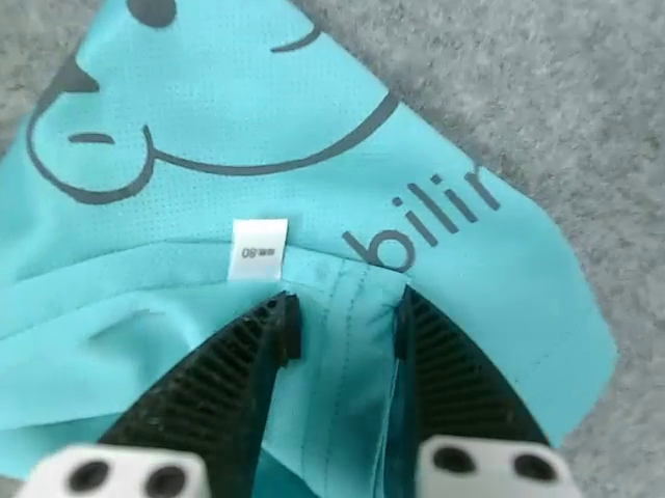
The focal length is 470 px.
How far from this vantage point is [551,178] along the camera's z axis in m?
0.151

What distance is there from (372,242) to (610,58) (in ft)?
0.299

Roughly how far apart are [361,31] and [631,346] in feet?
0.467

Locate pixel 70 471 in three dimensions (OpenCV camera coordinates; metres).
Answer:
(-0.039, 0.035, 0.072)

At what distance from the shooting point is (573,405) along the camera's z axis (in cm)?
13.7

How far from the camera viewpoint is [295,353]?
130 millimetres

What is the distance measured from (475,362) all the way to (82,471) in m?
0.076

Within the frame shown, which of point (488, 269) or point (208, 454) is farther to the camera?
point (488, 269)

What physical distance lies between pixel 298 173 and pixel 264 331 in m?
0.046

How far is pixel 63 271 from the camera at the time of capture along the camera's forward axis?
131 mm

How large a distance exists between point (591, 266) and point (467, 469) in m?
0.111

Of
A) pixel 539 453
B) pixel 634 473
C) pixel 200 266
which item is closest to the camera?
pixel 539 453

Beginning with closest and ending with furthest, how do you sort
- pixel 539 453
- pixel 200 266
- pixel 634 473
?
pixel 539 453 < pixel 200 266 < pixel 634 473

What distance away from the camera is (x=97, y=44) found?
0.121m

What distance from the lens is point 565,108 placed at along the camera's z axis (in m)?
0.145

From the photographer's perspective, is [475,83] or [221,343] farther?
[475,83]

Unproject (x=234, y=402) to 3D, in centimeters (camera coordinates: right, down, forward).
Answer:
(-1.8, 3.1, 9.2)

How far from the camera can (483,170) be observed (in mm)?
134

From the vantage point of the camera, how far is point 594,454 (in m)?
0.179

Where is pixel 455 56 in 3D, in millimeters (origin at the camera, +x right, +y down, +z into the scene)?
(38, -55, 139)

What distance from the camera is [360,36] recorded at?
13.6 centimetres
